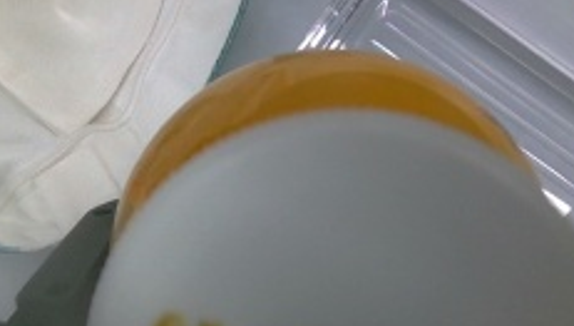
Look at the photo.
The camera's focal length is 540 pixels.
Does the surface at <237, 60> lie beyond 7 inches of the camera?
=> yep
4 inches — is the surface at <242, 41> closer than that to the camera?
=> nope
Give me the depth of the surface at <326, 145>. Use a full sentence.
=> Looking through the camera, the surface at <326, 145> is about 2.5 inches away.
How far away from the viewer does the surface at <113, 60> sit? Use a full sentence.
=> The distance between the lens and the surface at <113, 60> is 8.6 inches.
